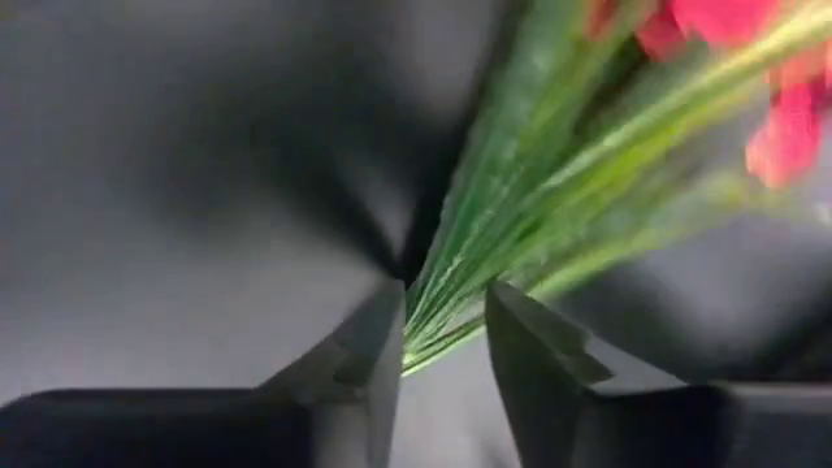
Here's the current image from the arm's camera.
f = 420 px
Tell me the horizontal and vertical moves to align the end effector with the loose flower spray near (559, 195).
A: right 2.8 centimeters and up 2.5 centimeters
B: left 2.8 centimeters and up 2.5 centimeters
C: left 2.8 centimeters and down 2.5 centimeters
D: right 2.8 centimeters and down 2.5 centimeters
A
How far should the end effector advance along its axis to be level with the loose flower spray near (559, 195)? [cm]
1.3 centimeters
